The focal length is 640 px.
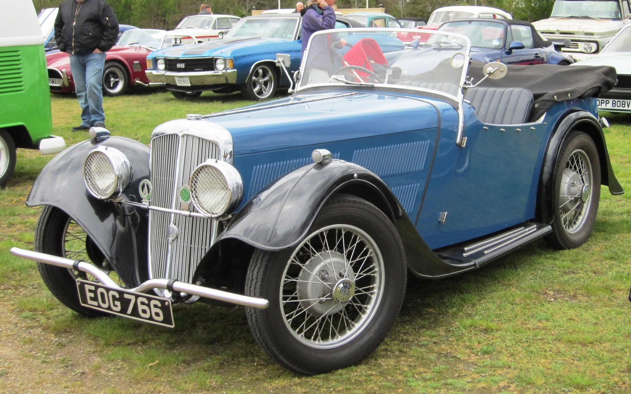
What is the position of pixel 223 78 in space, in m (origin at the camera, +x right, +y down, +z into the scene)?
(-1.67, -2.15, 11.62)

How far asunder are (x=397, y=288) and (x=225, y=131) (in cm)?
115

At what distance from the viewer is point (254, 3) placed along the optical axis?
1625 inches

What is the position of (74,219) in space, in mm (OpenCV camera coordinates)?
(-1252, 115, 3312)

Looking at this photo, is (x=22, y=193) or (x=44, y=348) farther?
(x=22, y=193)

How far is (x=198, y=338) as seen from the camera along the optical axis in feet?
11.1

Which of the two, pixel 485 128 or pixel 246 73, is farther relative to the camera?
pixel 246 73

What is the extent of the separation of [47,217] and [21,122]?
3312 mm

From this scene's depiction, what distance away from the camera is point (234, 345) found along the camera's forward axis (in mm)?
3303

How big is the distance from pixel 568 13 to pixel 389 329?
643 inches

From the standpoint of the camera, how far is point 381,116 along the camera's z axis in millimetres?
3506

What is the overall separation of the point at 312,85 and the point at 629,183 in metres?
3.86

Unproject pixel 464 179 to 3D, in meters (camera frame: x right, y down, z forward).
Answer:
(0.92, -0.11, 3.91)

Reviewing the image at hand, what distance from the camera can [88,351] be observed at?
3275 millimetres

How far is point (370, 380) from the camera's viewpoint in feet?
9.63

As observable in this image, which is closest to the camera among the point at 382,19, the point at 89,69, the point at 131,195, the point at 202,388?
the point at 202,388

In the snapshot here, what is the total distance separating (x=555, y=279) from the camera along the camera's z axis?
4.16 metres

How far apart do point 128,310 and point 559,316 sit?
2.32m

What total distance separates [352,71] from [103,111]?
5882 mm

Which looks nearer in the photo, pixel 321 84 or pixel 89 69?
pixel 321 84

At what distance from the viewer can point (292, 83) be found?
4652 millimetres

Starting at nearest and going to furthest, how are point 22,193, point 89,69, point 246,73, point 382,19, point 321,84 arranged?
point 321,84
point 22,193
point 89,69
point 246,73
point 382,19

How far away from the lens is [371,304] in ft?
10.3
